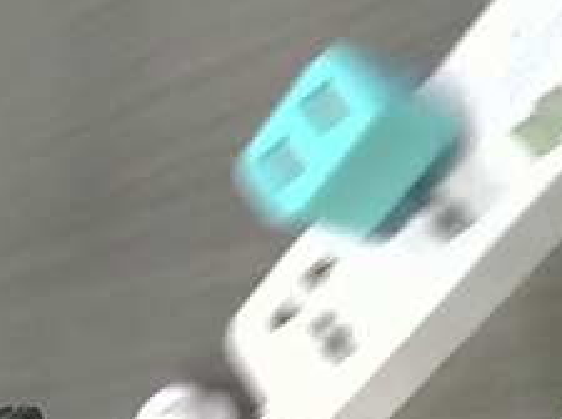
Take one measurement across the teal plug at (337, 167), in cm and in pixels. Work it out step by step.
Actual span ≈ 4.4 cm
Edges: (292, 228), (403, 81)
Span in the image = sqrt((403 - 292)^2 + (228 - 81)^2) = 184 px
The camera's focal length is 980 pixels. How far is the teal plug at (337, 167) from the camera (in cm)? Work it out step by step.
Distance from the camera = focal length * actual span / span in the image = 980 * 4.4 / 184 = 23.4 cm
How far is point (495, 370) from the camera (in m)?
0.28
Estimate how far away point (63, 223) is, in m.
0.41
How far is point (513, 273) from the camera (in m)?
0.27
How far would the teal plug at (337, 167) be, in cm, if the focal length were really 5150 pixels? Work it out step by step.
Distance from the camera = focal length * actual span / span in the image = 5150 * 4.4 / 184 = 123.2 cm
